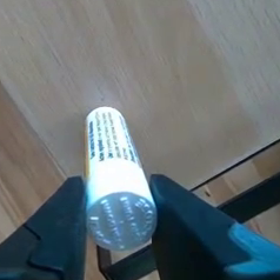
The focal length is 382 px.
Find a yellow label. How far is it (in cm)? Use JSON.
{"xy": [114, 179], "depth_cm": 9.4}
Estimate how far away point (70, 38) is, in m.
0.15
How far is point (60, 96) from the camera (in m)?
0.16
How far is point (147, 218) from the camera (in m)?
0.09
